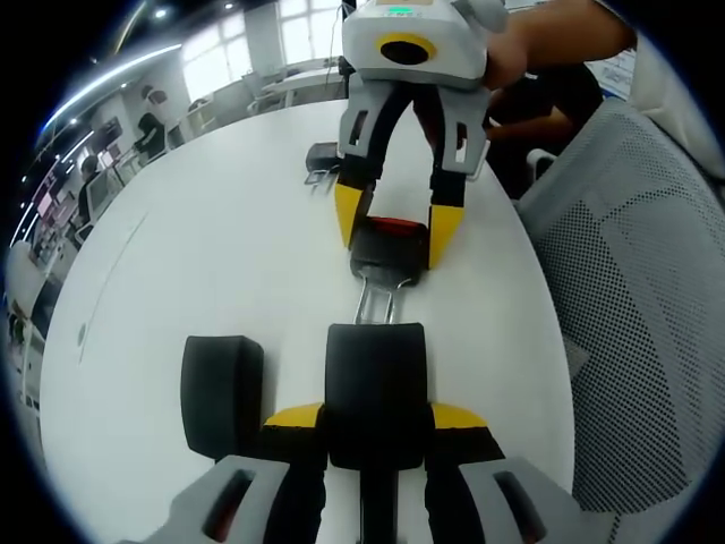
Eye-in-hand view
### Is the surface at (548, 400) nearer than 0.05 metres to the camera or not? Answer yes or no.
no

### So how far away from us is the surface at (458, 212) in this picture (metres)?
0.142

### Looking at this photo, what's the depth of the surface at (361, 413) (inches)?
3.6

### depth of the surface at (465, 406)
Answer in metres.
0.122

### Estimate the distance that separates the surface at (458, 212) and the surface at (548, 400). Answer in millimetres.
141

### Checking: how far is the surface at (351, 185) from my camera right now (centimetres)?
15.5

